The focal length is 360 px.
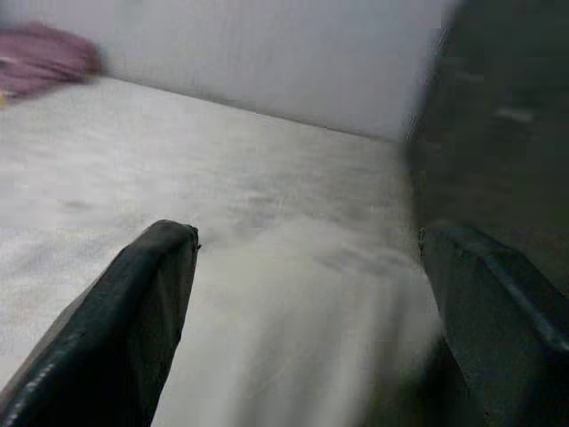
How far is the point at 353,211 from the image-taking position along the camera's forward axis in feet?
2.862

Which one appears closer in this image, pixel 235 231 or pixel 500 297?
pixel 500 297

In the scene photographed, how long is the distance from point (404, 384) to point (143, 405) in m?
0.341

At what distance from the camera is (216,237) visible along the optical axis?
718 mm

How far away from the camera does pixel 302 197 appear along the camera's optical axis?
2.914 feet

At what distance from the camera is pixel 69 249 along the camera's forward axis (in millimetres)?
624

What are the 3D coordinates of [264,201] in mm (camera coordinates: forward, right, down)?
(847, -47, -19)

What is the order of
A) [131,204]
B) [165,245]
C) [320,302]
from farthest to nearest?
[131,204], [320,302], [165,245]

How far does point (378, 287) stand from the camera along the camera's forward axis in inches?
16.80

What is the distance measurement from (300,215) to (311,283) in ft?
1.351

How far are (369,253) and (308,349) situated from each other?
0.624ft

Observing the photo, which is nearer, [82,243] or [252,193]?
[82,243]

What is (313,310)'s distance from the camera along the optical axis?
1.237 ft

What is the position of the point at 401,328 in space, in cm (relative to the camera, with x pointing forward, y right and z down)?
(38.8, 12.5, 12.7)

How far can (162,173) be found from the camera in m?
0.884

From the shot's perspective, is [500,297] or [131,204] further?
[131,204]

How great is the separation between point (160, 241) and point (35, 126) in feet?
3.728

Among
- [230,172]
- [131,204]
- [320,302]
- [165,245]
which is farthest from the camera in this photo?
[230,172]

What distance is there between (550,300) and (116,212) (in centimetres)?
77.6

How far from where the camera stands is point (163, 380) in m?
0.079

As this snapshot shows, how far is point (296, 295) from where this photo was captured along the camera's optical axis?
0.395 m

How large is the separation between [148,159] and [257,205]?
323mm

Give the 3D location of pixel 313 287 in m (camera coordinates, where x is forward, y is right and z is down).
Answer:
(0.412, 0.032, 0.088)
